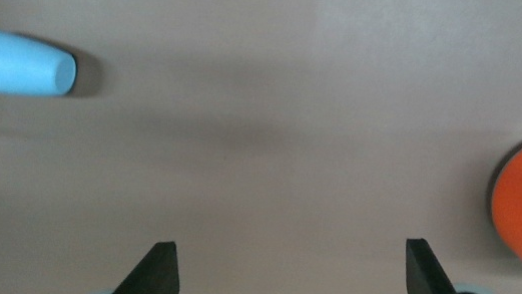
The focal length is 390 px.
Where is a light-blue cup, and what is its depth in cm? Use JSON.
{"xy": [31, 67], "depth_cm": 43.9}
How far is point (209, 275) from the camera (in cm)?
54.6
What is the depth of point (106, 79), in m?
0.495
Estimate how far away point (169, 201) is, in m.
0.525
